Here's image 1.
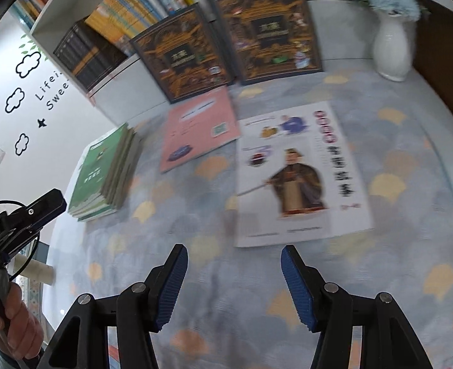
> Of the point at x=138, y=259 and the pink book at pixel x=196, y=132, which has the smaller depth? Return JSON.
{"answer": "point at x=138, y=259"}
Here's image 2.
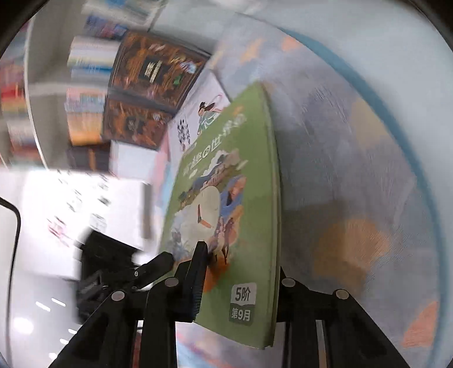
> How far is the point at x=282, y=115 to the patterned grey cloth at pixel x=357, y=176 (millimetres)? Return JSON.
{"answer_mm": 88}
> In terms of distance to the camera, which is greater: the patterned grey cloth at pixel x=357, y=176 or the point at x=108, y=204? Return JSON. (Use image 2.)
{"answer": "point at x=108, y=204"}
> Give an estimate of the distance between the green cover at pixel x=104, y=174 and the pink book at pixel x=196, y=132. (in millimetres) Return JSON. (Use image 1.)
{"answer_mm": 215}
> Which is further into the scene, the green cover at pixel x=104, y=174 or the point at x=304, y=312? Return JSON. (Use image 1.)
{"answer": "green cover at pixel x=104, y=174"}
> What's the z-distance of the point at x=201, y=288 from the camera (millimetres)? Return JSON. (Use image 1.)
{"answer_mm": 222}
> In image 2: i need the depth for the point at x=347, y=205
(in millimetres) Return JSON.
{"answer_mm": 99}
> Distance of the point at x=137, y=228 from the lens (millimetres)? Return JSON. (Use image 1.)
{"answer_mm": 320}
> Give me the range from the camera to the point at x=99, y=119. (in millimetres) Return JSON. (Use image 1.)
{"answer_mm": 1629}
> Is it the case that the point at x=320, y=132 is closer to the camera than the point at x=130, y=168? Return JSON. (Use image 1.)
{"answer": true}
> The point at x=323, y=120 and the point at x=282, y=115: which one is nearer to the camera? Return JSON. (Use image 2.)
{"answer": "point at x=323, y=120"}
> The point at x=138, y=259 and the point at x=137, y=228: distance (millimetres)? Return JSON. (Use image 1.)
{"answer_mm": 59}
